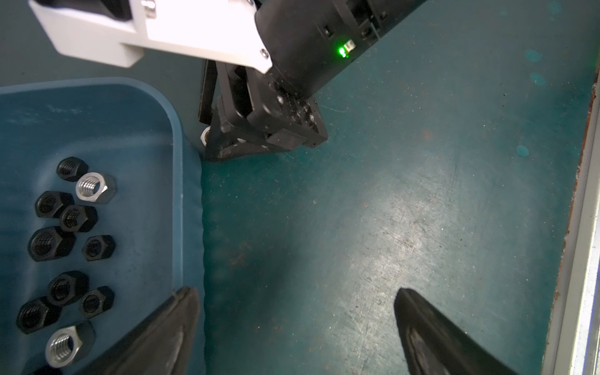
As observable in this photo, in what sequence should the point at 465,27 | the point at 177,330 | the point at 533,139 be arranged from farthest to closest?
the point at 465,27 → the point at 533,139 → the point at 177,330

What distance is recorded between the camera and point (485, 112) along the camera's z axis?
8.42 inches

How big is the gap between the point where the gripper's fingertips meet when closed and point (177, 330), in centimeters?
4.8

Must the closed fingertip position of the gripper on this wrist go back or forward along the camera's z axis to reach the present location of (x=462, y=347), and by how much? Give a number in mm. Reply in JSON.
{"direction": "back", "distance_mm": 33}

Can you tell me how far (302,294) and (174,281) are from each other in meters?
0.10

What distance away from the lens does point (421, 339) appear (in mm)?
79

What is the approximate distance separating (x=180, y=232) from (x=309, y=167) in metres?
0.12

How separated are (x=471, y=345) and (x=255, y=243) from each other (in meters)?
0.15

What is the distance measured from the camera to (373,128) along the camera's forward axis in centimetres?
20.6

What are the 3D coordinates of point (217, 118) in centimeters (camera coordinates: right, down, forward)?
(-5.7, -4.3, 15.2)

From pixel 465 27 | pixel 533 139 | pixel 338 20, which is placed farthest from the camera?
pixel 465 27

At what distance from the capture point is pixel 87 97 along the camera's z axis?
0.14 meters

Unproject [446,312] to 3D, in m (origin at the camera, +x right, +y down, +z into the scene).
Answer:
(0.124, 0.101, 0.173)

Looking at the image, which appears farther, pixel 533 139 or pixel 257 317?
pixel 533 139

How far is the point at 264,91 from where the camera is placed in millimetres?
113

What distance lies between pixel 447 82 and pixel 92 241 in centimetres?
35.6

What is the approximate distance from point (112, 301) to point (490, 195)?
13.19 inches

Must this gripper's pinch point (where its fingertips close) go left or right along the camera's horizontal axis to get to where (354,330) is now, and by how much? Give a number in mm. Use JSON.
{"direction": "right", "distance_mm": 47}

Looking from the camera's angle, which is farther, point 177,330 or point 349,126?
point 349,126

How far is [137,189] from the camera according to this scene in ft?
0.60

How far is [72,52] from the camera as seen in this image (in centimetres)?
8.2

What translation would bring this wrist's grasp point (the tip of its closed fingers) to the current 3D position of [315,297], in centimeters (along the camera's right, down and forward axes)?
(1.5, 3.8, 7.7)

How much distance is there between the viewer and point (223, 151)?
166 millimetres

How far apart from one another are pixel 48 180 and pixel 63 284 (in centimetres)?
8.7

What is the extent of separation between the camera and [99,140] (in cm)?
18.6

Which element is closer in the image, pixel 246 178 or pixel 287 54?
pixel 287 54

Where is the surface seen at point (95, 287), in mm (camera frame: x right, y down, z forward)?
(-161, 80, 168)
